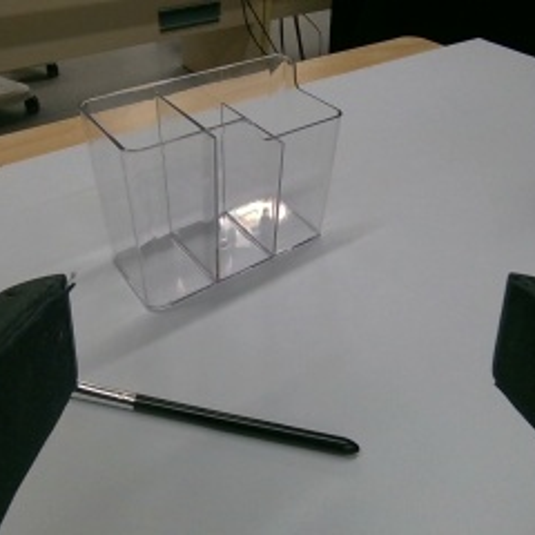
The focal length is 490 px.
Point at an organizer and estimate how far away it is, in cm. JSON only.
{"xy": [212, 139], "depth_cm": 22.0}
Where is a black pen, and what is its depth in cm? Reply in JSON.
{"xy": [143, 404], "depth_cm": 22.4}
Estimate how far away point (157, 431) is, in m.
0.218
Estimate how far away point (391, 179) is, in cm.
37.3
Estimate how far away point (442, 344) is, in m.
0.255
